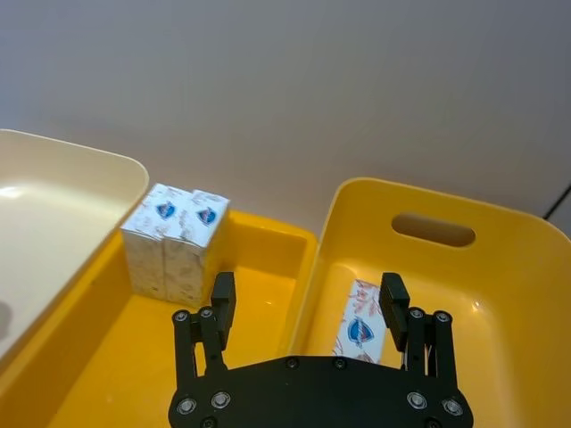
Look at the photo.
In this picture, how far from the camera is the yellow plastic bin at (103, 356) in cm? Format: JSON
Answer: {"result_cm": 30}
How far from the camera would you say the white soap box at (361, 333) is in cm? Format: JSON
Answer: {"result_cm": 27}
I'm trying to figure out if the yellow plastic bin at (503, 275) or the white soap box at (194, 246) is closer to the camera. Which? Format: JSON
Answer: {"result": "white soap box"}
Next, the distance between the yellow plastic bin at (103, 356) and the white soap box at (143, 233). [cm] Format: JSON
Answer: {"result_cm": 12}
